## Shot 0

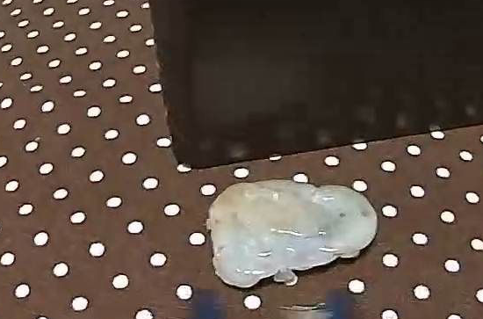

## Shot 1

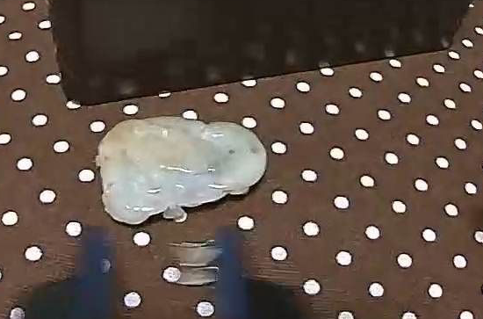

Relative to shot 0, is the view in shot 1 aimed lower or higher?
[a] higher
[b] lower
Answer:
b
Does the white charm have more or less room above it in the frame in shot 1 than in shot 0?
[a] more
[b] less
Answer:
b
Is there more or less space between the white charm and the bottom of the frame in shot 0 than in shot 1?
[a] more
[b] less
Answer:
b
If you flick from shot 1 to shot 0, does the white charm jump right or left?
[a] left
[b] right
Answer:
b
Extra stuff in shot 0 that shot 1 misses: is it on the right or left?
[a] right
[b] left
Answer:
b
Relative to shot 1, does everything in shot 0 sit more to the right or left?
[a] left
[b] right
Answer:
b
